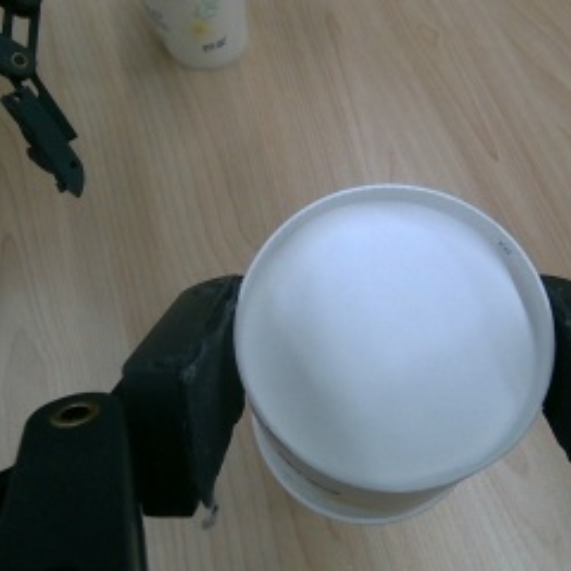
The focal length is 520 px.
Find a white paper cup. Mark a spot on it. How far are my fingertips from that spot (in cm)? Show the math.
Where the fingertips would meet: pixel (384, 315), depth ≈ 11.2 cm
White paper cup: pixel (396, 339), depth ≈ 8.7 cm
Forward = object depth − fingertip depth = 8.7 − 11.2 = -2.5 cm
Right of the fingertips ≈ 0.0 cm
Down from the fingertips ≈ 0.3 cm
Straight-line distance = √(forward² + right² + down²) = √((-2.5)² + 0.0² + 0.3²) = 2.5 cm
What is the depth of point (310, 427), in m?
0.081
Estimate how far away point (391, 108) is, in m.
0.320
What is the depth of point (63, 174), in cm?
18.8
